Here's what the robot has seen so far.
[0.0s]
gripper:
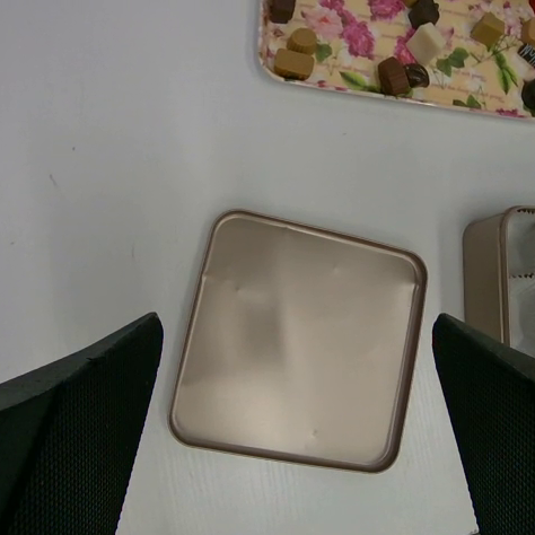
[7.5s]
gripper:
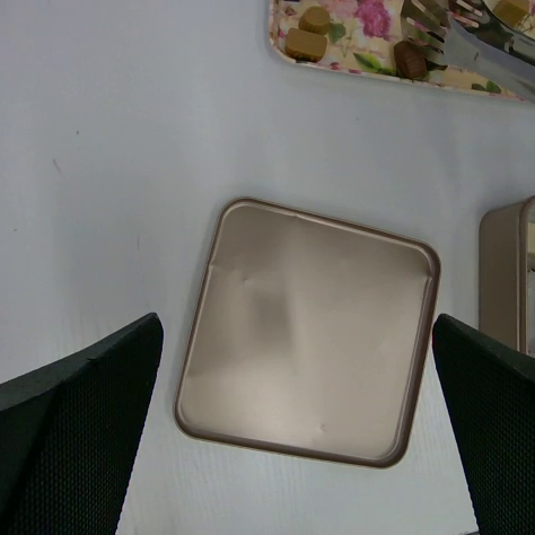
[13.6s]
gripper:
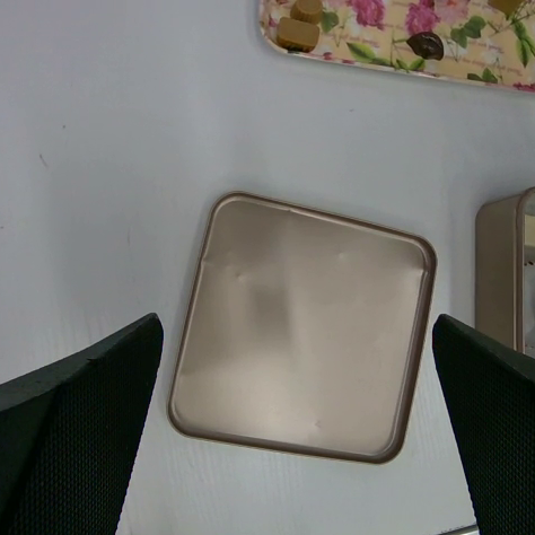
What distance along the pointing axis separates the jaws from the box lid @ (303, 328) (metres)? 0.109
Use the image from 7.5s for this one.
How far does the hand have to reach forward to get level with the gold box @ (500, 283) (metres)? 0.137
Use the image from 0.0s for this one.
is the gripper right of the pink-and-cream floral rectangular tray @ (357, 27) No.
